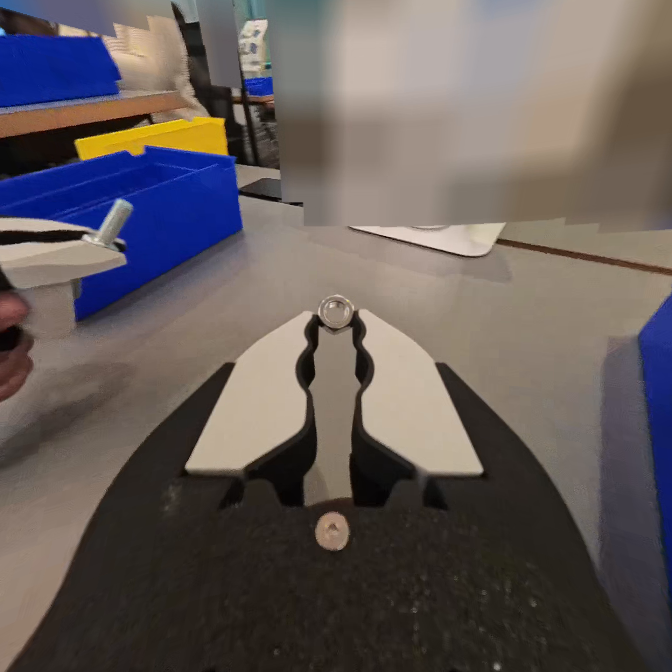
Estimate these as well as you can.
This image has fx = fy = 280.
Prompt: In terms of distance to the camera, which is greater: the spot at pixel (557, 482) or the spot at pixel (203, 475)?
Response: the spot at pixel (557, 482)

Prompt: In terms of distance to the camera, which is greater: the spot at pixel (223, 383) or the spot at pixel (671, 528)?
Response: the spot at pixel (671, 528)

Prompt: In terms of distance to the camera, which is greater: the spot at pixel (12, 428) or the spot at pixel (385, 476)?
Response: the spot at pixel (12, 428)

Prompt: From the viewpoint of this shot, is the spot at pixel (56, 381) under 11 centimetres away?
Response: nope

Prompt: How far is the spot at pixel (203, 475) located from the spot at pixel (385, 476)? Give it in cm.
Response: 4.3 centimetres

